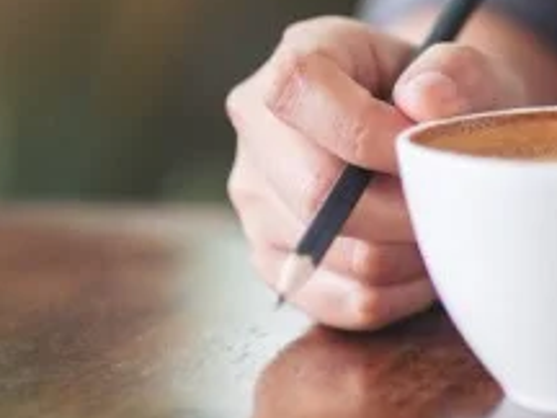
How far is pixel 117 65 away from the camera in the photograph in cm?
224

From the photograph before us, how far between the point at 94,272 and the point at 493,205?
35cm

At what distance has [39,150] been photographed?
90.9 inches

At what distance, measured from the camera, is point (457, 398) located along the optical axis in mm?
670

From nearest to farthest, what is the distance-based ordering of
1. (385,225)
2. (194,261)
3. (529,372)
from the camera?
1. (529,372)
2. (385,225)
3. (194,261)

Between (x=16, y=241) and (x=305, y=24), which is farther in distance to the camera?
(x=16, y=241)

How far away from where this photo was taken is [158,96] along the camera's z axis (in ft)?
7.32

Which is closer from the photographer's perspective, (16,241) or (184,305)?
(184,305)

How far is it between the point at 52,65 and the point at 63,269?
4.50 feet

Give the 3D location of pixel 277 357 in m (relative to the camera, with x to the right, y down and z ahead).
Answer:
(0.00, 0.06, 0.74)

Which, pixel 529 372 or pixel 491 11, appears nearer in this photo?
pixel 529 372

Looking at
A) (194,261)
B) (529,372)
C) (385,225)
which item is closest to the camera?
(529,372)

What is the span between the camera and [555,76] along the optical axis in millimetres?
1096

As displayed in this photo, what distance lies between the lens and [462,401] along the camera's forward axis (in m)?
0.67

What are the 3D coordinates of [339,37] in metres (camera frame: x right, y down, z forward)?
(0.02, -0.07, 0.80)

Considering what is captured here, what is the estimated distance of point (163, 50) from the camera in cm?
222

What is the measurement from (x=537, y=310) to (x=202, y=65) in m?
1.62

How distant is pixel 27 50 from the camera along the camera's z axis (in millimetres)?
2274

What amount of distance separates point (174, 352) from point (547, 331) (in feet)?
0.60

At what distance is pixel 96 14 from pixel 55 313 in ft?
4.77

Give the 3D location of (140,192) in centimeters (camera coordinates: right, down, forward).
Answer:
(-16, -2, 229)

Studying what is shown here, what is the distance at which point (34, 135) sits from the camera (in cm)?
231

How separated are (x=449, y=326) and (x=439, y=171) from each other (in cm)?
17
